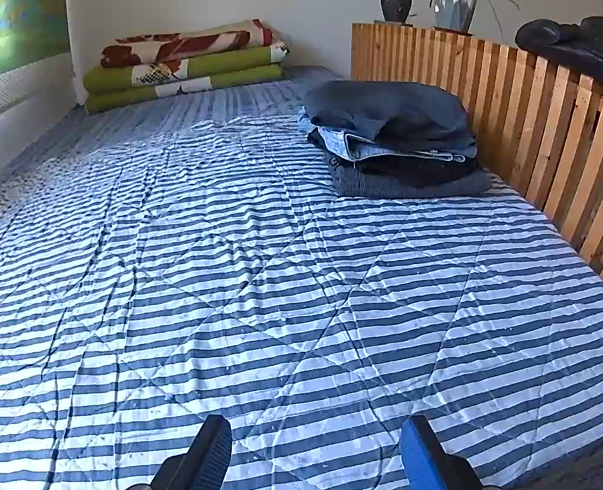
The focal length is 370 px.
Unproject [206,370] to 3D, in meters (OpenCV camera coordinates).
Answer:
(-0.081, 0.103, 0.291)

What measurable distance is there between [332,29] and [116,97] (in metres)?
1.119

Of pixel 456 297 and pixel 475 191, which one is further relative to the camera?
pixel 475 191

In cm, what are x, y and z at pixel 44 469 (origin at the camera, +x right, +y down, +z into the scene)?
(-21.6, 16.6, 20.5)

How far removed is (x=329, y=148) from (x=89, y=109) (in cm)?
138.5

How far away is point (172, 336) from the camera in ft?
1.061

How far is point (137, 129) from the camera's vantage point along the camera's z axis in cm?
98.8

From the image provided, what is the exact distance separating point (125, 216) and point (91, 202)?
0.125 m

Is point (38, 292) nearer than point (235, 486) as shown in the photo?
No

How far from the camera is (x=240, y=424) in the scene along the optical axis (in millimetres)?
248

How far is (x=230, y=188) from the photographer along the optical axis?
56.3cm

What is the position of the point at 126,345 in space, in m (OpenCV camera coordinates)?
(-0.168, 0.088, 0.315)

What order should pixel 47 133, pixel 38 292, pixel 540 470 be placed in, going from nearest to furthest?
pixel 540 470 < pixel 38 292 < pixel 47 133

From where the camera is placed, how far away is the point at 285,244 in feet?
1.446

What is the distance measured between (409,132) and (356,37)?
115.6 cm

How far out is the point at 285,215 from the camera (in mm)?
492

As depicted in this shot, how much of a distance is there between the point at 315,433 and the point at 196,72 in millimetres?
1478

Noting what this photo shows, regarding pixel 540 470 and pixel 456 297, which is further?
pixel 456 297

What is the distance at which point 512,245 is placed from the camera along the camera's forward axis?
44.3cm

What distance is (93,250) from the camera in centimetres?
45.8

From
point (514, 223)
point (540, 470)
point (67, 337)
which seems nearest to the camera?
point (540, 470)

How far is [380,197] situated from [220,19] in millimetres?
1678

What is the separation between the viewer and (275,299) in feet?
1.185
